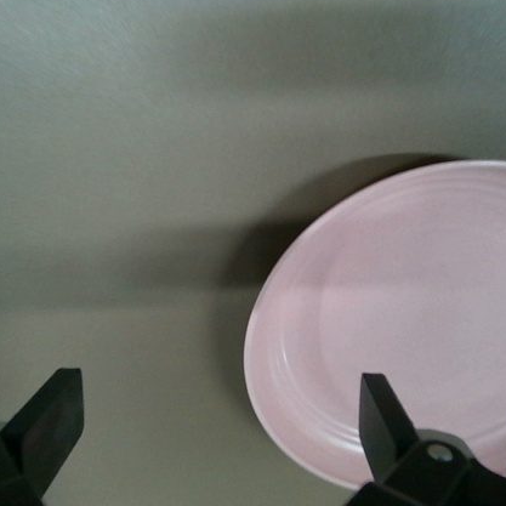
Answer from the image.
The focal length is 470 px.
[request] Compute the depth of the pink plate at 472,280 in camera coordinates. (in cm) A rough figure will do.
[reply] Approximately 24 centimeters.
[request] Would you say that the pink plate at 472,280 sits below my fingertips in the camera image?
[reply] No.
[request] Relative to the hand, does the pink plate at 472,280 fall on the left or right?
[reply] Should be right.
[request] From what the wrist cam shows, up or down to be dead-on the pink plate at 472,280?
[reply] Go up.
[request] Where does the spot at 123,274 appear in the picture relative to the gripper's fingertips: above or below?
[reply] In the picture, the spot at 123,274 is above the gripper's fingertips.
